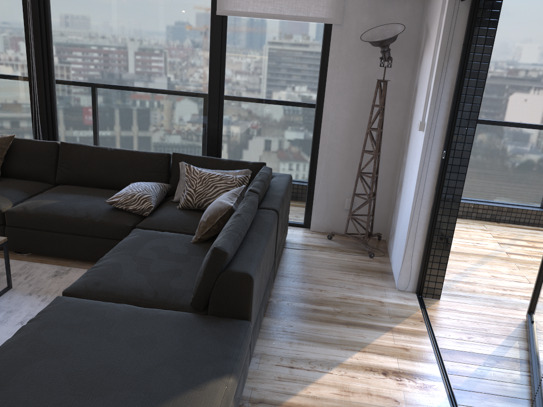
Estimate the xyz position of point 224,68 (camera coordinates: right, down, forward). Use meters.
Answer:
(-0.40, -1.17, 4.29)

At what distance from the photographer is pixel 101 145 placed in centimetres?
466

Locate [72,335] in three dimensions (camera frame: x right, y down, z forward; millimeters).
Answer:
(-849, 562, 2100)

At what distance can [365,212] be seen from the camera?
4.44 m

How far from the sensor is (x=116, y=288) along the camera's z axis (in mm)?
2536

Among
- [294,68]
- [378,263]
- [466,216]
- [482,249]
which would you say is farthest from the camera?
[466,216]

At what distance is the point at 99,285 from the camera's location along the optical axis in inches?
100

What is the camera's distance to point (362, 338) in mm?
2909

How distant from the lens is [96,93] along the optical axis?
452cm

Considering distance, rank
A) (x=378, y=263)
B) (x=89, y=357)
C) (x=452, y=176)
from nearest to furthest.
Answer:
(x=89, y=357) → (x=452, y=176) → (x=378, y=263)

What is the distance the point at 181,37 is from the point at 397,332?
2981 millimetres

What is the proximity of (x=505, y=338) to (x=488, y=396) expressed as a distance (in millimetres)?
664

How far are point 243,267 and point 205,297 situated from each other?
0.23 meters

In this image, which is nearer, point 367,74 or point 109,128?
point 367,74

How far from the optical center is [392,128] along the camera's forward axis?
418 cm

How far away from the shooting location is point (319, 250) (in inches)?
163

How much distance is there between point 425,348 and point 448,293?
2.93 feet

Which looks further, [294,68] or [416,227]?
[294,68]

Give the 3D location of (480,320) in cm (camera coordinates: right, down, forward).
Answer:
(140, 78, 329)

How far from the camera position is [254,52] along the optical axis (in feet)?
13.9

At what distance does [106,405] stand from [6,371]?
0.44m

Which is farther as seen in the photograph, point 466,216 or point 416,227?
point 466,216

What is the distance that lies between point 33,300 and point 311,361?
1.73 m
